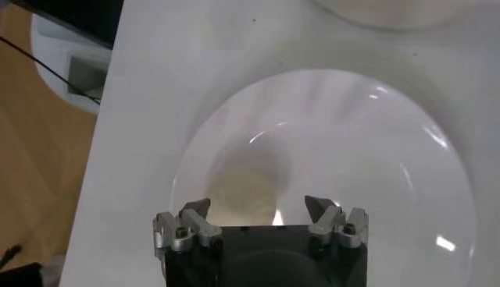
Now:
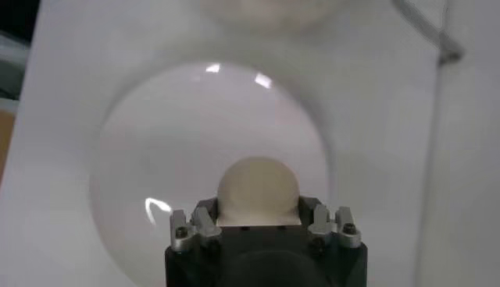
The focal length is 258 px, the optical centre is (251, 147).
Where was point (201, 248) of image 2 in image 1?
on the gripper
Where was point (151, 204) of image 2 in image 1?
hidden
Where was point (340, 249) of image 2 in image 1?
on the gripper
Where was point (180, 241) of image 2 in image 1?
on the gripper
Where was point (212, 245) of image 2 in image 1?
on the gripper
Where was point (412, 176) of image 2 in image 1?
out of view
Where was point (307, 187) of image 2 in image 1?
[438, 231]
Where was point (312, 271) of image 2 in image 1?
on the gripper
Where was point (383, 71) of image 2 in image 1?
out of view
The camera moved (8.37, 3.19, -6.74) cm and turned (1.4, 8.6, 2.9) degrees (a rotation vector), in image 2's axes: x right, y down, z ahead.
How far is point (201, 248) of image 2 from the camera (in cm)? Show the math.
Match in image 1: it moves with the camera, so can't triangulate
Estimated depth ≈ 14.4 cm
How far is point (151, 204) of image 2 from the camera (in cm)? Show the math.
Match in image 1: hidden, so can't triangulate
Estimated depth ≈ 34.9 cm
